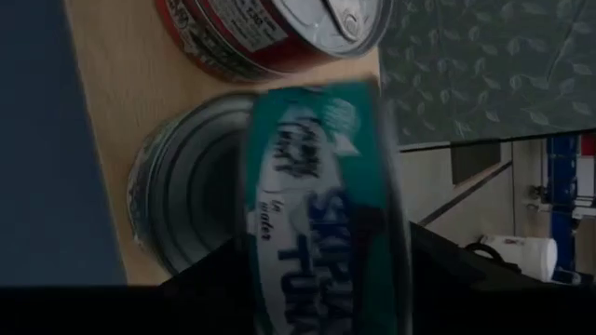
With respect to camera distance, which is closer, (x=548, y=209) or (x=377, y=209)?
(x=377, y=209)

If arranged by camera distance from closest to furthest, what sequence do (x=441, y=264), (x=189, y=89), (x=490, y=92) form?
(x=441, y=264)
(x=189, y=89)
(x=490, y=92)

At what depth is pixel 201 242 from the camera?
113 millimetres

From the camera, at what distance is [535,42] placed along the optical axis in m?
1.19

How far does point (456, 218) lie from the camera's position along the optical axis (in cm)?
272.7

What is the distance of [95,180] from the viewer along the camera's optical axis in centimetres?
11.6

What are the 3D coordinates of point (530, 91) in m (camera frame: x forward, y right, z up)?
(1.244, 0.956, 0.321)

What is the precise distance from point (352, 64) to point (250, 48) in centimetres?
11.9

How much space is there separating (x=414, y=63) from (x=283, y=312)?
167.4cm

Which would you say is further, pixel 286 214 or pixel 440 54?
pixel 440 54

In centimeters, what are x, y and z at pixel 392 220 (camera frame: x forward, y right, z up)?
(7.0, 2.1, -1.2)

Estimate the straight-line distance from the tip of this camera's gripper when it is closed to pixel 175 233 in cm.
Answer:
5.7

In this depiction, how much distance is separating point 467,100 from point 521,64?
0.25m

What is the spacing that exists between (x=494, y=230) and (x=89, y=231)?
408.5cm

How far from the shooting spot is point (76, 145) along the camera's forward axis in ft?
0.37

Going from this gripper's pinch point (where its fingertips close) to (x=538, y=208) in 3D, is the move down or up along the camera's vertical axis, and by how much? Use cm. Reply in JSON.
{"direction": "down", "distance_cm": 54.4}

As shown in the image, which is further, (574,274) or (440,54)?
(574,274)

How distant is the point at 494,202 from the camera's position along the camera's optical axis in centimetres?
342.7

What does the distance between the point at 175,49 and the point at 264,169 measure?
0.298 feet

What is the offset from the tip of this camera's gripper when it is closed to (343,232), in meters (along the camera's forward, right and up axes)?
(-0.040, -0.001, 0.004)

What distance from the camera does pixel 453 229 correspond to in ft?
8.87

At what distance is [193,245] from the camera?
0.369 ft

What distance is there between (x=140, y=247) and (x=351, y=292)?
0.10 meters

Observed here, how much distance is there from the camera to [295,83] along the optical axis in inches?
7.15

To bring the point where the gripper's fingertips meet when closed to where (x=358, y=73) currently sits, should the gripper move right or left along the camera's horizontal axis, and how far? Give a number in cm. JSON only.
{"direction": "right", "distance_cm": 3.2}

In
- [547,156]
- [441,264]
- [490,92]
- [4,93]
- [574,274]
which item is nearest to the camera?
[441,264]

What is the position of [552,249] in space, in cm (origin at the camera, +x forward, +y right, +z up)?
(274.4, 231.3, -74.7)
